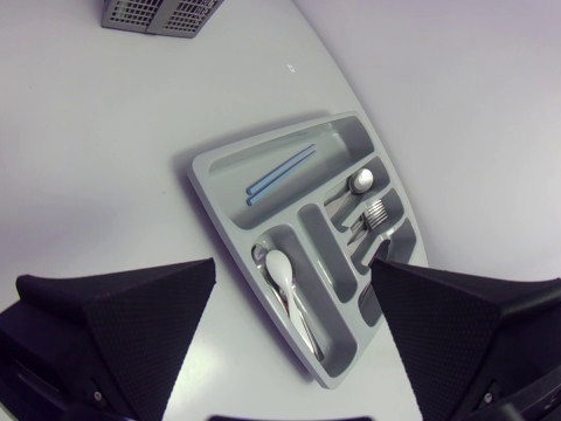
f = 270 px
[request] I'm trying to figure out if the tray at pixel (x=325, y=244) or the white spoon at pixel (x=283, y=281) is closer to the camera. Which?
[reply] white spoon
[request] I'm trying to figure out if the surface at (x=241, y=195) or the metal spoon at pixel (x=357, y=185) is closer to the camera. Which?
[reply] surface at (x=241, y=195)
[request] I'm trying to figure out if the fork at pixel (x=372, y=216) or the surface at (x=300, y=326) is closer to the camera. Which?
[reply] surface at (x=300, y=326)
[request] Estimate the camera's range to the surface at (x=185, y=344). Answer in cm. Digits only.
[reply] 7.9
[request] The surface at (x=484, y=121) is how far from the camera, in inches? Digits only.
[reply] 19.2
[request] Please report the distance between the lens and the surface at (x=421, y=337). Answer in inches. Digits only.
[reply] 2.5
